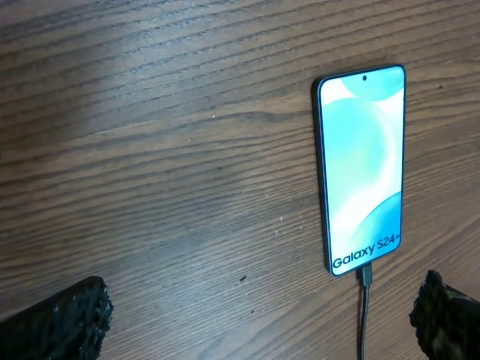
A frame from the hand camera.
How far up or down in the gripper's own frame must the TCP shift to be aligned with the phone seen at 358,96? 2.7 cm up
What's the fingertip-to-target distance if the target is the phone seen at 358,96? roughly 16.5 cm
